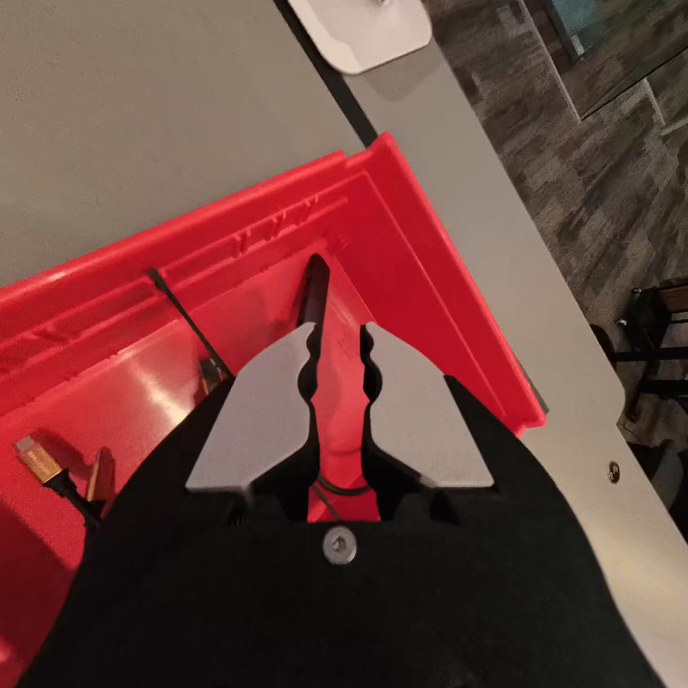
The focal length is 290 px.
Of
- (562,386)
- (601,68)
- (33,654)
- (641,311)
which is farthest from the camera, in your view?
(601,68)

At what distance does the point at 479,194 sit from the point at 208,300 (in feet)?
1.08

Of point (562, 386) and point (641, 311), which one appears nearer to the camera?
point (562, 386)

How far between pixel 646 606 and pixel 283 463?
739 mm

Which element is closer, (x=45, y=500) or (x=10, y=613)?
(x=10, y=613)

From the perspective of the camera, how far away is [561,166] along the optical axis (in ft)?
5.73

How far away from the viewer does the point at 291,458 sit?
0.226ft

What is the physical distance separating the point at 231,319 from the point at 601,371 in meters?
0.50

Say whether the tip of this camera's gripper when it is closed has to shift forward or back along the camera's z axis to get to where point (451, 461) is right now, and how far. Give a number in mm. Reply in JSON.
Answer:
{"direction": "back", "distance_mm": 76}

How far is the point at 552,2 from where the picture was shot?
5.964 ft

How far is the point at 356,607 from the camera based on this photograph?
0.142 feet

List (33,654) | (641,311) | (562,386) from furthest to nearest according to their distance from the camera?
1. (641,311)
2. (562,386)
3. (33,654)

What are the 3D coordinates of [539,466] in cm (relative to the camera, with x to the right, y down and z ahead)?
(4.5, 2.8, 6.7)

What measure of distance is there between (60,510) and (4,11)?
305mm

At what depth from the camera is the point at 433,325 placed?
0.22 meters

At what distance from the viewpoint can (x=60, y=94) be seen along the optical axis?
0.611ft

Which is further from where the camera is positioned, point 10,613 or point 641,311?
point 641,311

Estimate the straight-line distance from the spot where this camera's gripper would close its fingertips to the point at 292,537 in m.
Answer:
0.10

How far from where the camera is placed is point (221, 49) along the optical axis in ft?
0.76

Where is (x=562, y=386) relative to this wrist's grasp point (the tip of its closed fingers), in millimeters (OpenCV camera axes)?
(289, 62, 234)

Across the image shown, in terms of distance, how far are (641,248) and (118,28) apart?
2989 millimetres

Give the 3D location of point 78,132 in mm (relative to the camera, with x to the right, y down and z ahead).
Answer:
(-173, -138, 189)

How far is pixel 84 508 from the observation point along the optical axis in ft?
0.51

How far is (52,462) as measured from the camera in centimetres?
15.5

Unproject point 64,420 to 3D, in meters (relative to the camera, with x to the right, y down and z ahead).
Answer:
(-0.167, 0.046, 0.172)

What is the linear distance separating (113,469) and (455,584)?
0.21 metres

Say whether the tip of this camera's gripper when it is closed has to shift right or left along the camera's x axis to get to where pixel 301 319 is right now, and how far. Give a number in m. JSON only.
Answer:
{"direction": "left", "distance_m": 0.030}
